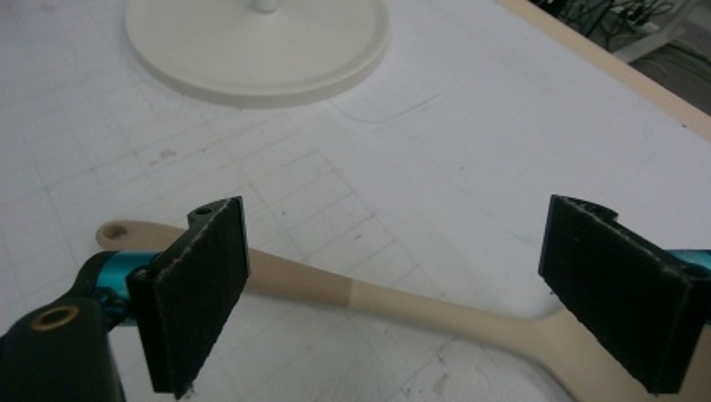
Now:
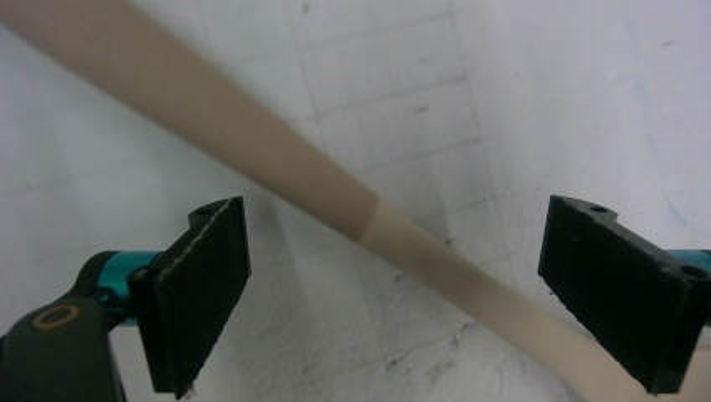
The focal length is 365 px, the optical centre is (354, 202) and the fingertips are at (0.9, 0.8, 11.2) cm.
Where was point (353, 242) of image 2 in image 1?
[345, 311]
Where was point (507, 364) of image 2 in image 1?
[482, 363]
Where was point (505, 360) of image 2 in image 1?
[479, 361]
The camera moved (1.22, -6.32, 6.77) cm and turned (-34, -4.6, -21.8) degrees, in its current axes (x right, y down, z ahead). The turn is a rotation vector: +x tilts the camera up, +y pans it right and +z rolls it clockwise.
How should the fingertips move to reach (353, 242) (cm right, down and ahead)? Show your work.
In image 1: (345, 311)
Lens distortion: small
Corrected for the turn = (345, 311) rotated by (34, 4.6, 21.8) degrees = (377, 88)
Shift in y = 88 - 242 = -154 px
Pixels from centre = 88 - 202 = -114 px
Depth = (focal length × move down - pixels from centre × move ahead) / shift = (365 × (-6.32) - (-114) × 6.77) / (-154) = (-2306.8 - (-771.78)) / (-154) = -1535.02 / (-154) = 10.0 cm
Right of the camera = (x - centre x) × depth / focal length = (353 - 354) × 10.0 / 365 = 0.0 cm
Down from the camera = (y - centre y) × depth / focal length = (242 - 202) × 10.0 / 365 = 1.1 cm
From the fingertips = (right, down, depth) - fingertips = (0.0, 1.1, 10.0) - (0.9, 0.8, 11.2) = (-0.9, 0.3, -1.2) cm
If I closed now, would that point be between the fingertips? yes
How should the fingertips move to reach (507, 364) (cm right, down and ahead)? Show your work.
In image 1: (482, 363)
Lens distortion: small
Corrected for the turn = (482, 363) rotated by (34, 4.6, 21.8) degrees = (476, 181)
Shift in y = 181 - 364 = -183 px
Pixels from centre = 181 - 202 = -21 px
Depth = (focal length × move down - pixels from centre × move ahead) / shift = (365 × (-6.32) - (-21) × 6.77) / (-183) = (-2306.8 - (-142.17)) / (-183) = -2164.63 / (-183) = 11.8 cm
Right of the camera = (x - centre x) × depth / focal length = (507 - 354) × 11.8 / 365 = 4.9 cm
Down from the camera = (y - centre y) × depth / focal length = (364 - 202) × 11.8 / 365 = 5.2 cm
From the fingertips = (right, down, depth) - fingertips = (4.9, 5.2, 11.8) - (0.9, 0.8, 11.2) = (4.0, 4.4, 0.6) cm
If I closed now, would that point be between the fingertips? no
